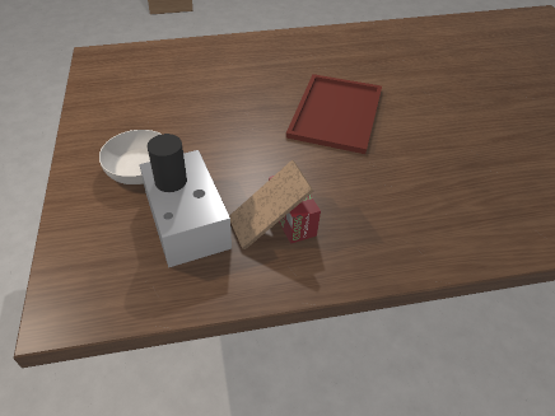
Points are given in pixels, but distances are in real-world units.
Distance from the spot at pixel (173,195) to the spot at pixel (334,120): 34.8 cm
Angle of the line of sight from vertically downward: 42 degrees
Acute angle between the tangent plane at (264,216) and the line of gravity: 50 degrees
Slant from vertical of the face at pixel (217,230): 0 degrees
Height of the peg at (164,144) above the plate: 6.3 cm
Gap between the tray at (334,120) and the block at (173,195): 16.9 cm
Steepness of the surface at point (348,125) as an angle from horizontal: 0 degrees
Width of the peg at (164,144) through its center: 4.3 cm
